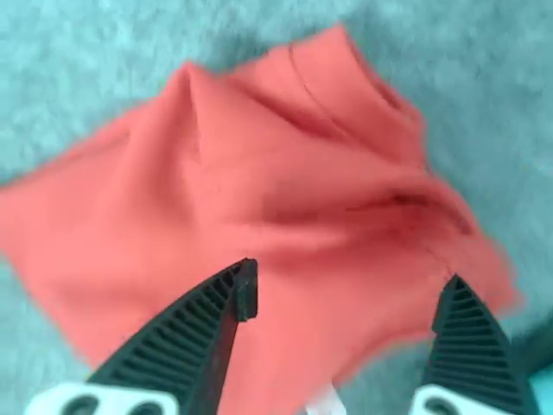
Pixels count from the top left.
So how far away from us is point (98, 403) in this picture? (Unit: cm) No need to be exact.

7 cm

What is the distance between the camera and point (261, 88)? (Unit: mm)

150 mm

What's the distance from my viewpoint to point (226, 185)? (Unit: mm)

158 mm

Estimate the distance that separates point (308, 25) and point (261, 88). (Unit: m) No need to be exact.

0.03 m

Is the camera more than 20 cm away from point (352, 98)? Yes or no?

no

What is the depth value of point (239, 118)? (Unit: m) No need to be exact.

0.15 m

